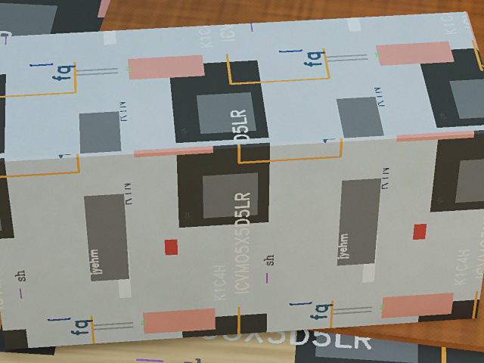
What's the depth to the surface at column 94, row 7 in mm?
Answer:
The z-distance from the camera to the surface at column 94, row 7 is 756mm.
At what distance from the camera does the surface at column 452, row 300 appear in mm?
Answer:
From the lens, the surface at column 452, row 300 is about 609mm away.
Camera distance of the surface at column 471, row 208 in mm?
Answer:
The estimated depth of the surface at column 471, row 208 from the camera is 578mm.
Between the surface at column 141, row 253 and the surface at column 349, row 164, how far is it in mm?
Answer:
The distance of the surface at column 349, row 164 from the surface at column 141, row 253 is about 78mm.
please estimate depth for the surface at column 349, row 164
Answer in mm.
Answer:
The surface at column 349, row 164 appears at a camera distance of 558mm.
